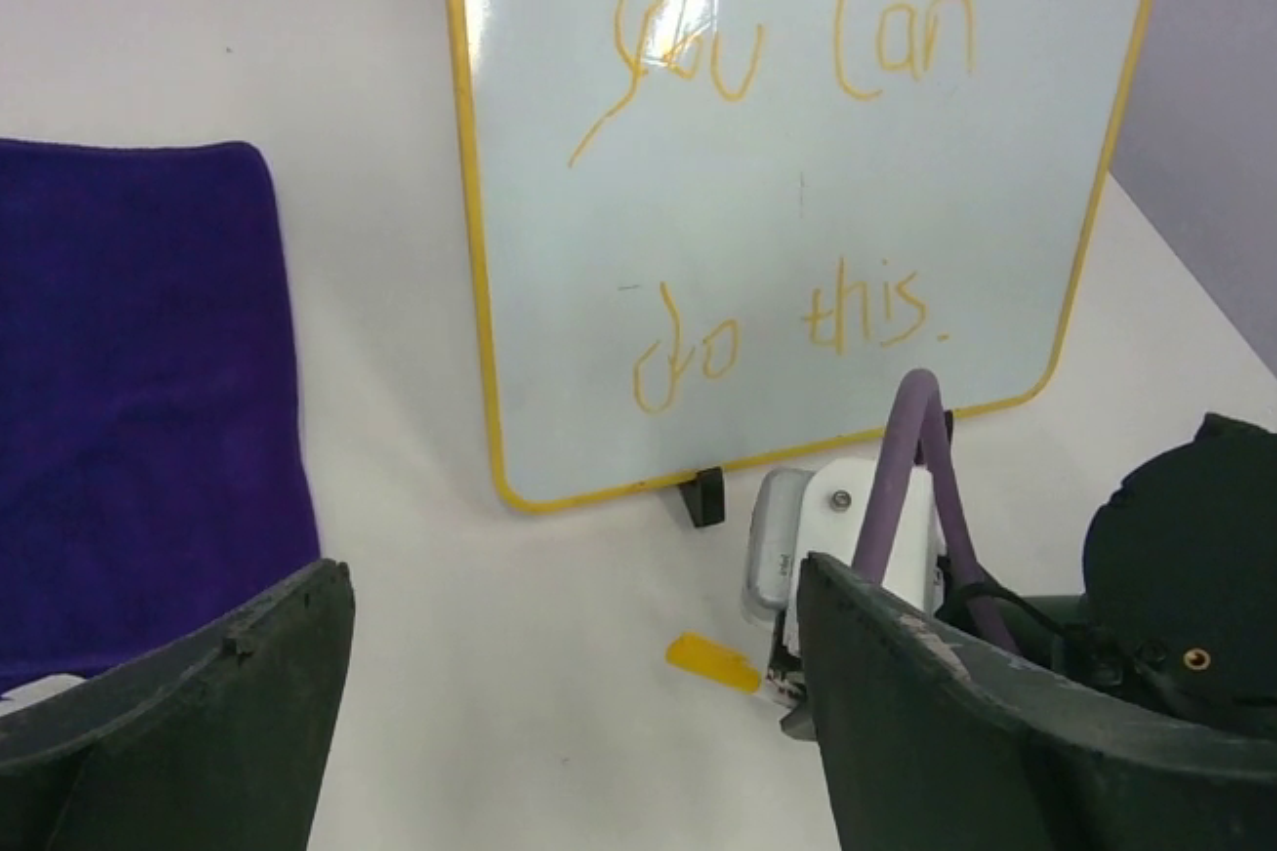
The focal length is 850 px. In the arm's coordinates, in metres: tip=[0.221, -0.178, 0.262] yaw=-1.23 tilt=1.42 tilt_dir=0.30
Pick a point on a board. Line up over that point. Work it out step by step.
Board: at (785, 180)
Going straight down, the gripper lands at: (452, 804)
Offset right in the picture ≈ 0.120 m
Offset up in the picture ≈ 0.246 m
Picture right, in the arm's axes = (cos(yaw), sin(yaw)) = (cos(-1.23), sin(-1.23)) = (0.334, -0.942)
Picture up, in the arm's axes = (-sin(yaw), cos(yaw)) = (0.942, 0.334)
Move = offset right × picture right + offset up × picture up = 0.120 × (0.334, -0.942) + 0.246 × (0.942, 0.334) = (0.272, -0.031) m
Target = tip + move = (0.221, -0.178) + (0.272, -0.031) = (0.493, -0.209) m
Length of the move = √(0.272² + (-0.031)²) = 0.274 m
Already lined up (within 0.02 m)? 0.274 ≥ 0.02, so no
